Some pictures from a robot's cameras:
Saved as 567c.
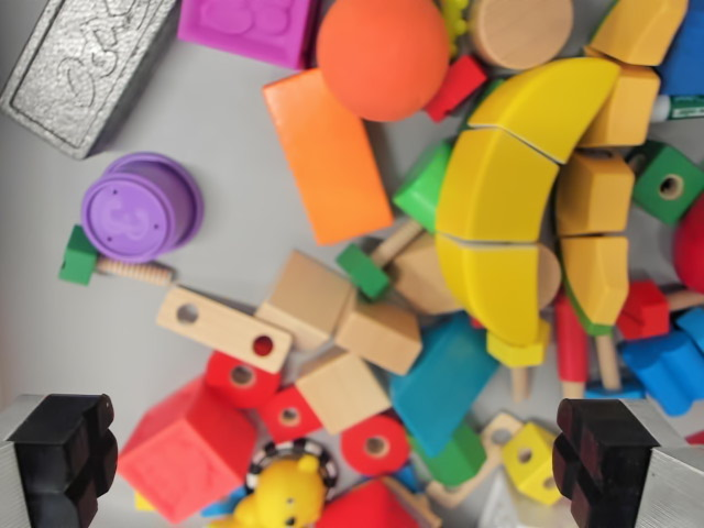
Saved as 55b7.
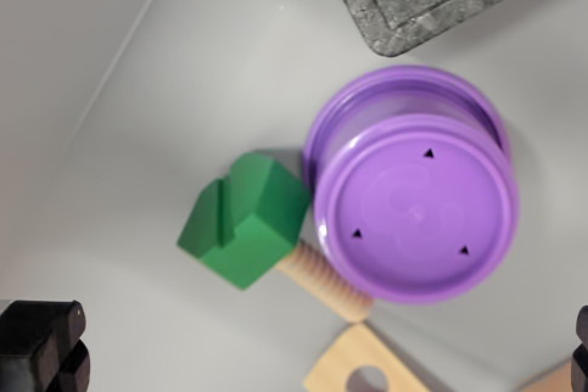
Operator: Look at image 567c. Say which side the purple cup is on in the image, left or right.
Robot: left
